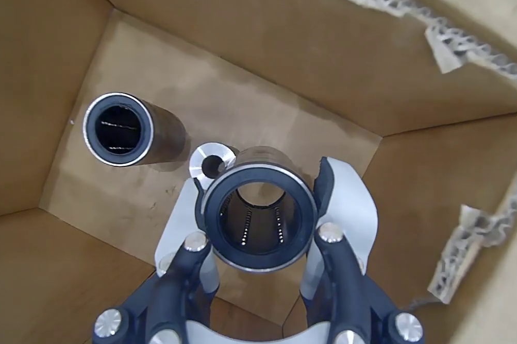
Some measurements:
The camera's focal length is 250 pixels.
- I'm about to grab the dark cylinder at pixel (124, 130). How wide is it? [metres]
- Close to 0.049 m.
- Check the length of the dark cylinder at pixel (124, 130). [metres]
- I'd say 0.078 m.
